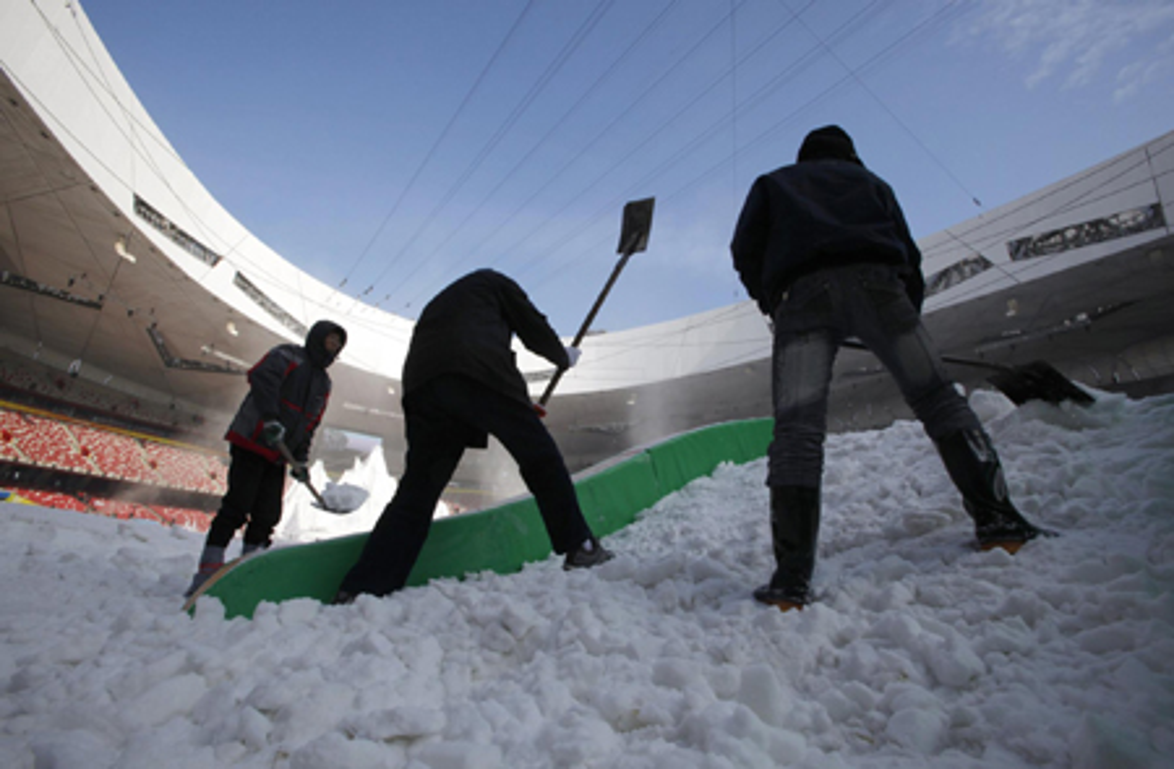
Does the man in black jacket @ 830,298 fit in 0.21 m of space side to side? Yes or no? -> no
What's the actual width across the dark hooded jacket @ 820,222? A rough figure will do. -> 0.6 m
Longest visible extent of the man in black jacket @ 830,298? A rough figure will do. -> 1.5 m
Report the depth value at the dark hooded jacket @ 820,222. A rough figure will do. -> 2.0 m
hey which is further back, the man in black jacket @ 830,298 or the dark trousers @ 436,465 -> the dark trousers
